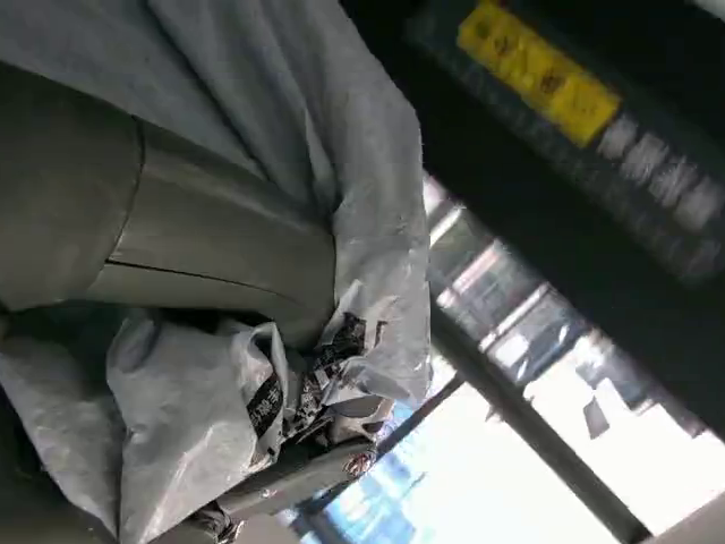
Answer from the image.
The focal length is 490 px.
Which has the larger distance to the camera, the spot at x=549, y=193 or the spot at x=463, y=519?
Answer:
spot at x=463, y=519
Tell me the distance between the spot at x=406, y=498 and the spot at x=642, y=443. I need it in meters. Round it. Leave out the unit.
Answer:
1.2
Please report the distance between the lens and the spot at x=620, y=507. I need it in meters. Round it. Leave out the unit.
Answer:
2.3
i need the depth for the spot at x=400, y=436
I need it in meters. Round it. Leave out the unit.
Answer:
2.6
If I'm looking through this camera, how far away is the spot at x=406, y=498? I need it in meters. Round it. Leave out the unit.
Answer:
2.6
What's the range from the camera to the spot at x=642, y=443? I need it in meters. Round it. Leave out the unit.
Answer:
2.3
Find the depth of the spot at x=457, y=392. I need it in meters. Round it. Leave out the unit.
Answer:
2.6
